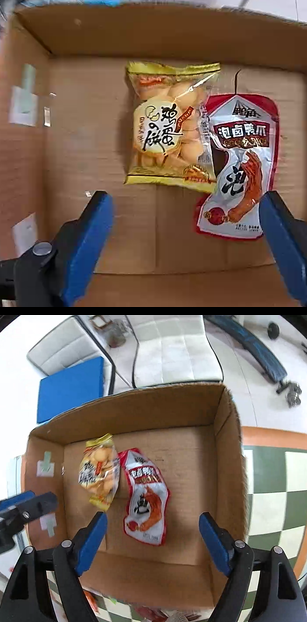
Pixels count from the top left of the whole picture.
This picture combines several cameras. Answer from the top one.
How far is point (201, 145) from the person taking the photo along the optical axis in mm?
242

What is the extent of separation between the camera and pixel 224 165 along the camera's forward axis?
26.0 centimetres

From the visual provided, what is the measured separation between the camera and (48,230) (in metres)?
0.267

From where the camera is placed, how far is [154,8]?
163 mm

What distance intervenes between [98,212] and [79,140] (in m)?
0.170

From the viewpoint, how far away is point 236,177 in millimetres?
261

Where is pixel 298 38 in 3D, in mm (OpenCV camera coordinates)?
(121, -95, 185)

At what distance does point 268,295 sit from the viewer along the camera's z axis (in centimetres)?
21.8

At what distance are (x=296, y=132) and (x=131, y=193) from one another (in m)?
0.194

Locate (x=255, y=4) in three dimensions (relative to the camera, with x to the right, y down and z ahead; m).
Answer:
(0.425, -0.630, 0.957)

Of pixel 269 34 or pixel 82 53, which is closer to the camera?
pixel 269 34

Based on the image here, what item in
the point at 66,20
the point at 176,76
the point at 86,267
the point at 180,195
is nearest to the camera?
the point at 86,267

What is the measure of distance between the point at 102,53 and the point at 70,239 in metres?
0.203

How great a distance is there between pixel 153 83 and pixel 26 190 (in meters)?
0.151

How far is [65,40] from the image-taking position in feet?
0.696

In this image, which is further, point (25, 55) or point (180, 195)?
point (180, 195)

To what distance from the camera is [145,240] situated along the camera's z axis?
276 mm
